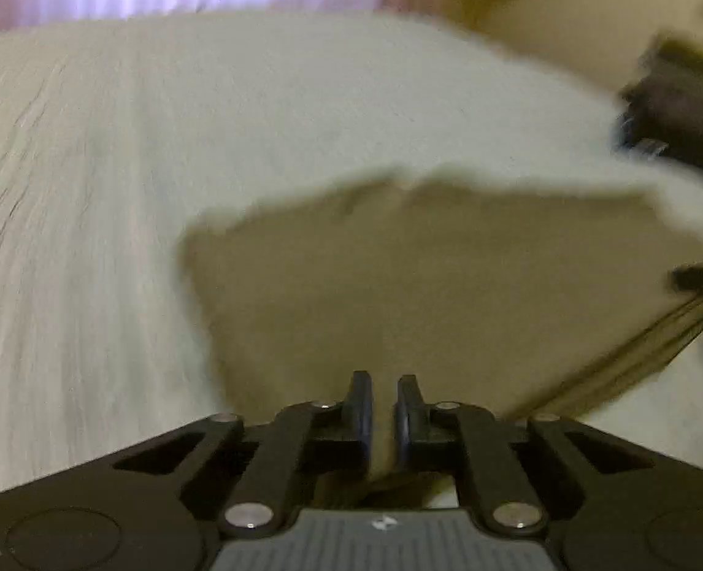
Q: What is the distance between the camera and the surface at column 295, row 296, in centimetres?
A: Around 20.3 cm.
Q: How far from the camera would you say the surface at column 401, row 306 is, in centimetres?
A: Maybe 20.7 cm.
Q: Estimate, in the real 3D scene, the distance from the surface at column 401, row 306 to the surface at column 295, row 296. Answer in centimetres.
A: Just about 4.7 cm.
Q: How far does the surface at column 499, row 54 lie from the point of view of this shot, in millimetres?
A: I'd estimate 1085 mm.
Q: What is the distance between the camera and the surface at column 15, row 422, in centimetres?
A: I'd estimate 14.1 cm.
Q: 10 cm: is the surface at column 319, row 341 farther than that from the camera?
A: yep
